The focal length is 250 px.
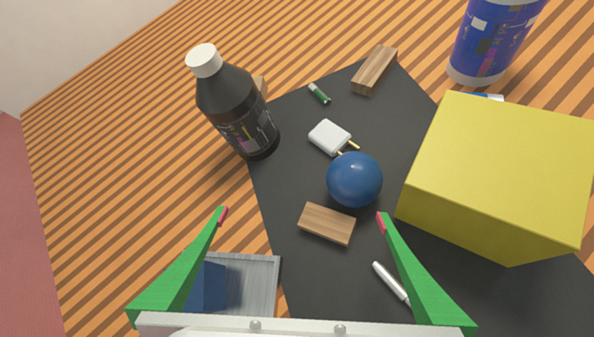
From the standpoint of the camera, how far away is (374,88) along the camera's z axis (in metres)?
0.33

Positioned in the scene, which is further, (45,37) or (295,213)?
(45,37)

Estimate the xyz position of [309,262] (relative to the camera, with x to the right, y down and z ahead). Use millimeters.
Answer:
(13, 96, 256)

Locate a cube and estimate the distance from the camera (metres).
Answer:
(207, 290), 0.228 metres

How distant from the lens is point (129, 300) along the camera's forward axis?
11.16 inches

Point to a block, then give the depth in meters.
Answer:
[327, 223], 0.254 meters

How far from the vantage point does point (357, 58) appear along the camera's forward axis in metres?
0.37

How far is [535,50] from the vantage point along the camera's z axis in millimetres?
307

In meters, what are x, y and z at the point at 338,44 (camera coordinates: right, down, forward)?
(0.066, -0.196, 0.396)

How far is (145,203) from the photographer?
0.34 meters

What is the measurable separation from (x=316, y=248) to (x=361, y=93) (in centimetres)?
21.0

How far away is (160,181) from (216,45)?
0.923 feet

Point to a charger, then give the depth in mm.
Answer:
[330,137], 302 mm

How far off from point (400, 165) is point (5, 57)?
2.379 ft

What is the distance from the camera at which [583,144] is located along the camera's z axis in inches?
6.57

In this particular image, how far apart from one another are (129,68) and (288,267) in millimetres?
518

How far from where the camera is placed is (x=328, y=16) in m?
0.43

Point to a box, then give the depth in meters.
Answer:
(501, 179), 0.169 meters

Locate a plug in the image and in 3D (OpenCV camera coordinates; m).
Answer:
(391, 282), at (0.084, 0.101, 0.222)

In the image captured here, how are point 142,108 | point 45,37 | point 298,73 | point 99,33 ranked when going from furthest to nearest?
point 99,33
point 45,37
point 142,108
point 298,73

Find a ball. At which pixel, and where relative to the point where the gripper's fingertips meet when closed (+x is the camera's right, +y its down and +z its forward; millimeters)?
(354,179), offset (48, -22, 42)

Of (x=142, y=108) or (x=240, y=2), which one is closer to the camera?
(x=142, y=108)

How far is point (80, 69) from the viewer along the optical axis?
556 mm
